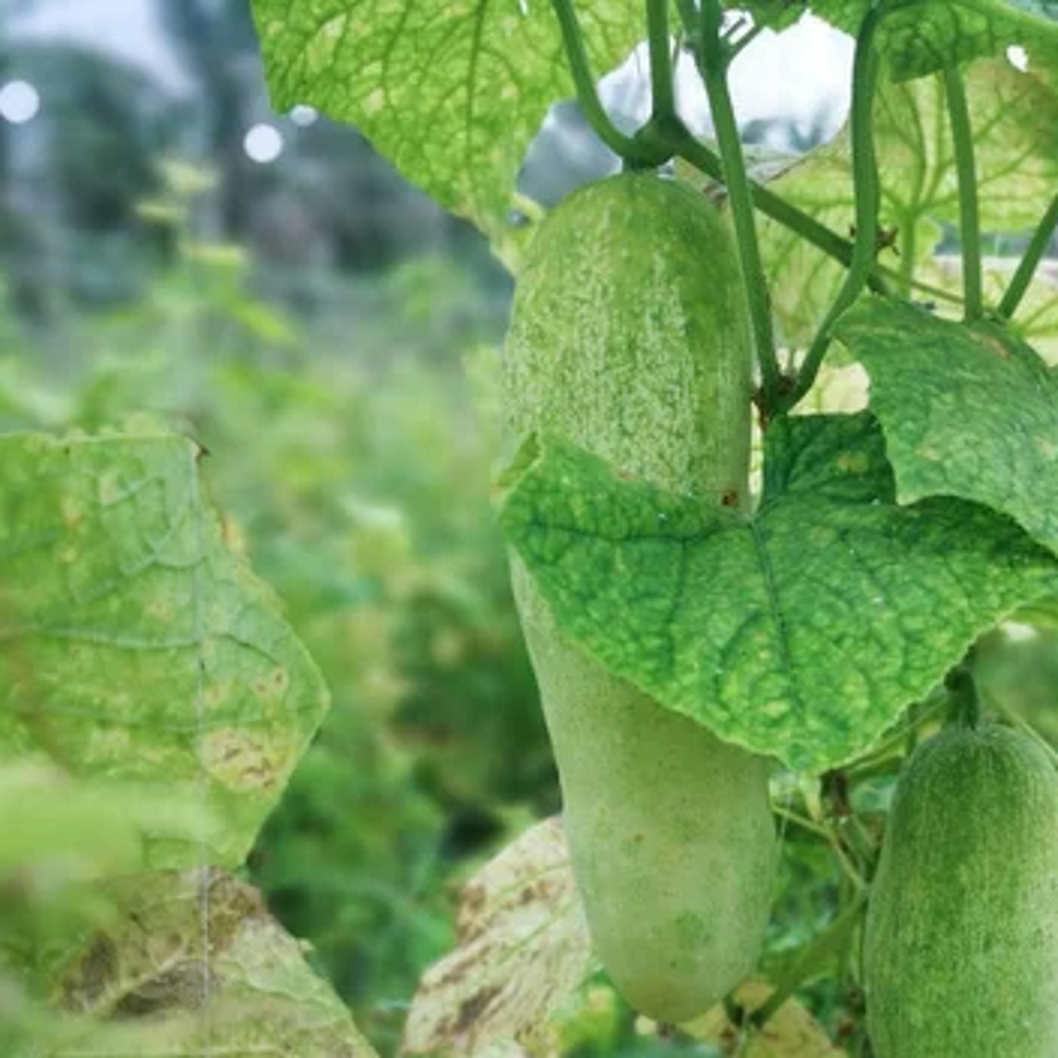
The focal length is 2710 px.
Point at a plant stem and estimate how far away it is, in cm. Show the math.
Position in the image: (966, 190)
Opposite edges: (954, 67), (975, 317)
Size in pixels = √((975 − 954)² + (317 − 67)²) = 251 px
Physical size ≈ 5.9 cm
Depth = focal length × physical size ÷ size in pixels = 2710 × 5.9 ÷ 251 = 63.7 cm
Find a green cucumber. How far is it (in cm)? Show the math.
Position in the image: (668, 428)
Opposite edges: (620, 175), (674, 1017)
Size in pixels = √((674 − 620)² + (1017 − 175)²) = 844 px
Physical size ≈ 18.6 cm
Depth = focal length × physical size ÷ size in pixels = 2710 × 18.6 ÷ 844 = 59.7 cm
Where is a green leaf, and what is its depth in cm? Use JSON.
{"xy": [773, 584], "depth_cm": 56.9}
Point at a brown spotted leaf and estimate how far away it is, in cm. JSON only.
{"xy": [500, 990], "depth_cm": 73.0}
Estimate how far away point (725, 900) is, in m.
0.585
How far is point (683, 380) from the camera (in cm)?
60.0
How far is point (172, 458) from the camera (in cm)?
59.1
